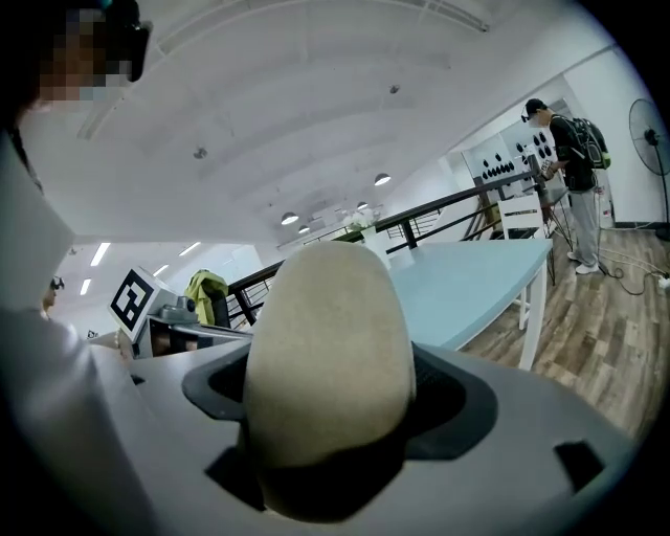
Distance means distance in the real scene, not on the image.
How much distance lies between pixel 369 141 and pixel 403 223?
3.695m

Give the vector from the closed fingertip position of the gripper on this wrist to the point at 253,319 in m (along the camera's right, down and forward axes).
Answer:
(-0.661, 0.413, 1.065)

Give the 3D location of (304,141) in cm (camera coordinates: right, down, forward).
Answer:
(-68.4, -264.9, 292.6)

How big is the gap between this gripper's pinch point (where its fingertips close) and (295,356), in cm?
4.7

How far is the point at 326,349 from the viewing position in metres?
0.064

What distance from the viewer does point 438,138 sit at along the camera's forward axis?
2804 mm

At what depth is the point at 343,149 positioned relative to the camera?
353.0 cm

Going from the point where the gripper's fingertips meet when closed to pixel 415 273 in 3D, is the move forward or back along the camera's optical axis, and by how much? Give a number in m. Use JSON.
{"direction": "forward", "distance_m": 0.490}

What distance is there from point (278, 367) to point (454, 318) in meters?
0.354

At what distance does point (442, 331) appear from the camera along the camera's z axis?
0.854 ft

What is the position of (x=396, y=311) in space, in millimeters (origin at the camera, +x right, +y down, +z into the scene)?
(31, 25, 75)

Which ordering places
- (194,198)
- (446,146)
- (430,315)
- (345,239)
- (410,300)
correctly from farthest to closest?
1. (446,146)
2. (194,198)
3. (345,239)
4. (410,300)
5. (430,315)

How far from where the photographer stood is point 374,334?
66 mm

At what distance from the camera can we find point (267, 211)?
467.0cm

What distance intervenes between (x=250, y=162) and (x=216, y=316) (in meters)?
3.388

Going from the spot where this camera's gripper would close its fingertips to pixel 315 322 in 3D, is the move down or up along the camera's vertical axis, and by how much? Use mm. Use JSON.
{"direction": "up", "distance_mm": 26}

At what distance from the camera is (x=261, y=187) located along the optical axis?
392.4cm

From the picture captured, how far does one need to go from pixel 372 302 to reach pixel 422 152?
5.131 meters

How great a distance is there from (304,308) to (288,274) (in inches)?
0.87

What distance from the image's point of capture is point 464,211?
261.3 centimetres

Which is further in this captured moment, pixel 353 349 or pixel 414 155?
pixel 414 155

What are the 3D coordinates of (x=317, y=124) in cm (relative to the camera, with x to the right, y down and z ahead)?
(-35.3, -277.0, 254.0)

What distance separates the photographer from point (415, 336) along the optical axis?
284 mm

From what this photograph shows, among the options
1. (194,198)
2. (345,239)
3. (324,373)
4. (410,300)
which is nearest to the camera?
(324,373)

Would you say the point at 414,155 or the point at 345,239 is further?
the point at 414,155

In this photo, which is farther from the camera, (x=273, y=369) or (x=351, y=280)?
(x=351, y=280)

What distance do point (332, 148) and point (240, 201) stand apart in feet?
9.064
